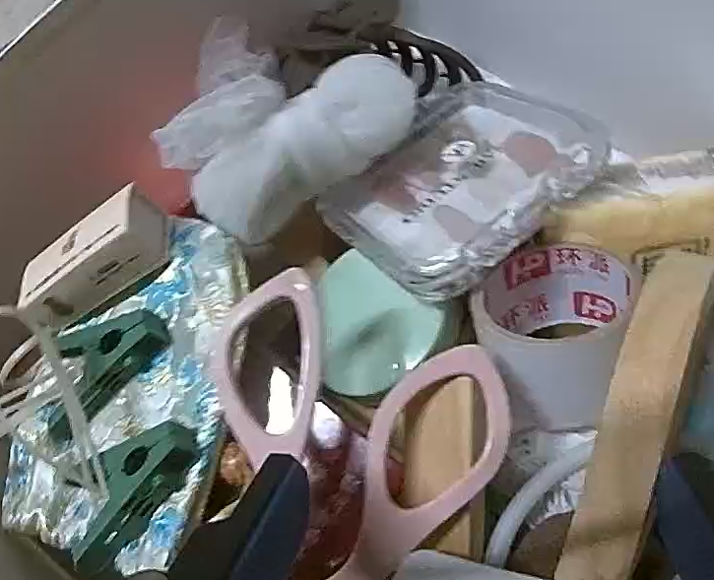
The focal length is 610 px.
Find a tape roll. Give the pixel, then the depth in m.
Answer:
(562,315), 0.156 m

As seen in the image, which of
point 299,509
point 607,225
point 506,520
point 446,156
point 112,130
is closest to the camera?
point 299,509

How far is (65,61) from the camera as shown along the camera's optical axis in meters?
0.184

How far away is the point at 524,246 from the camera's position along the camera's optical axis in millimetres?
159

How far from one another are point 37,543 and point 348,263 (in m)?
0.138

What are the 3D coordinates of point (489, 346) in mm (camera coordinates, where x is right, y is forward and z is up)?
(32, 143, -13)

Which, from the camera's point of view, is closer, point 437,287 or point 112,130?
point 437,287

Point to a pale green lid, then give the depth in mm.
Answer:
(375,325), 171 mm

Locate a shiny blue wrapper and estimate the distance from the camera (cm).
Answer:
[188,363], 16.0 cm

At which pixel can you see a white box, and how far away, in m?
[682,46], 0.157 m

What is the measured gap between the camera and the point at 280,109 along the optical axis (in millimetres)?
174

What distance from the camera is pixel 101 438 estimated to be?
0.158 m

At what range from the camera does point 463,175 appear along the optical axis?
7.06 inches

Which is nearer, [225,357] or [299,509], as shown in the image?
[299,509]

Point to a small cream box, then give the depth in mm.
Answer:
(97, 253), 166 mm

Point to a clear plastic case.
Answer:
[476,185]

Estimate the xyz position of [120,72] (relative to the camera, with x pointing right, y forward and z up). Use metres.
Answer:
(-0.090, 0.203, 0.079)

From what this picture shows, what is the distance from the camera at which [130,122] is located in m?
0.220

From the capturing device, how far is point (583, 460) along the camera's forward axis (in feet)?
0.461

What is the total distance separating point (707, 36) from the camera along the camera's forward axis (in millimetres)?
146

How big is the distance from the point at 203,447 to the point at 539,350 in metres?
0.086

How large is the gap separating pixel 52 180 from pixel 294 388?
137mm

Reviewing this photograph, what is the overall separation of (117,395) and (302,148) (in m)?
0.087
